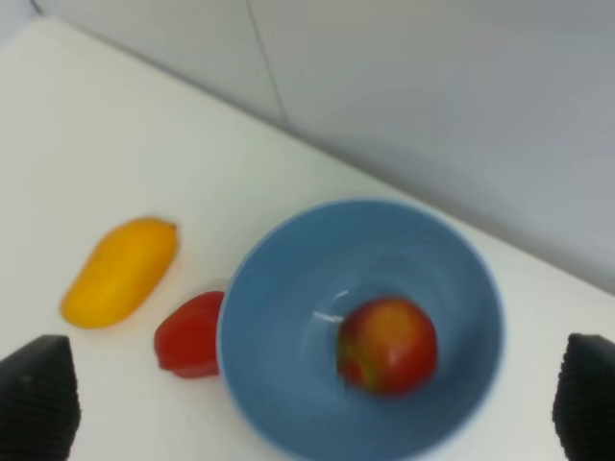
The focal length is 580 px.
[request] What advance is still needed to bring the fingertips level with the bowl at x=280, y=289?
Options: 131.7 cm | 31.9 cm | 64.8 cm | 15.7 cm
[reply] 31.9 cm
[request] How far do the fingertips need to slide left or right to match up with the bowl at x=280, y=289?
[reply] 1.7 cm left.
